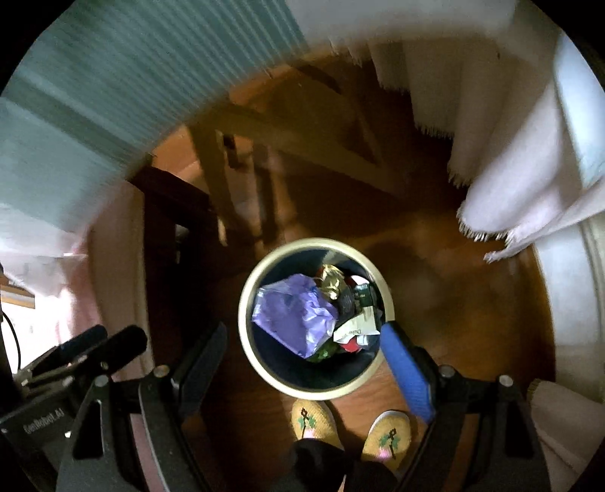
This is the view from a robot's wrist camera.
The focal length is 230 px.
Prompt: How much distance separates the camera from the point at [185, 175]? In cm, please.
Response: 89.9 cm or so.

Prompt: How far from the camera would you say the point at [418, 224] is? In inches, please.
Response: 19.8 in or so.

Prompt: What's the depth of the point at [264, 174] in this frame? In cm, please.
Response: Close to 71.4 cm.

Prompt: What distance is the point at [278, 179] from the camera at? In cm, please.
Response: Depth: 68.9 cm.

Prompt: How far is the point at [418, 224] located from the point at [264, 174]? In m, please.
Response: Estimated: 0.493 m.

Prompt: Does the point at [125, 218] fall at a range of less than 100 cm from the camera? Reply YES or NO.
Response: YES

